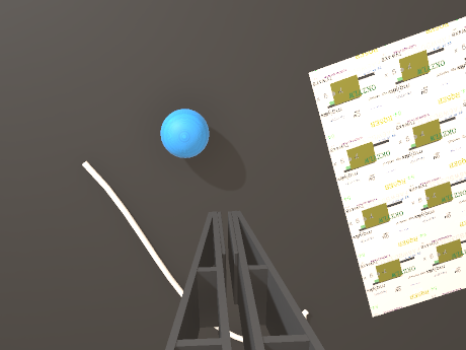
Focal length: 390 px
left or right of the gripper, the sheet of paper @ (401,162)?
right
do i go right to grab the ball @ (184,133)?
nope
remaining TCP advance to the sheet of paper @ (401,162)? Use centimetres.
28.2
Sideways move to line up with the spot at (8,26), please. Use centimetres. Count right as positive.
-18.8
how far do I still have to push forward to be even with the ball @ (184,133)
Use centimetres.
24.0
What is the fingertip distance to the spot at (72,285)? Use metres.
0.370
